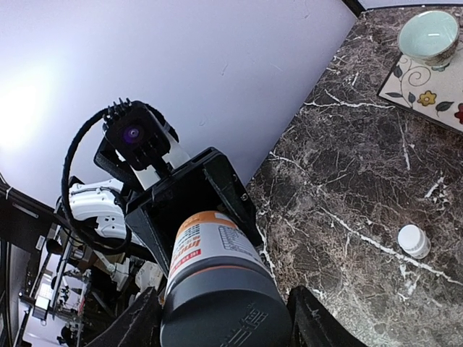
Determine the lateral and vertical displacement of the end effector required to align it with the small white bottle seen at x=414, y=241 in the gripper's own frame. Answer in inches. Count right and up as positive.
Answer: [+8.2, -2.8]
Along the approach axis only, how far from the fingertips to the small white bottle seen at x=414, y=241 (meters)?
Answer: 0.098
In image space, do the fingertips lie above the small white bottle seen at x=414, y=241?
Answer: no
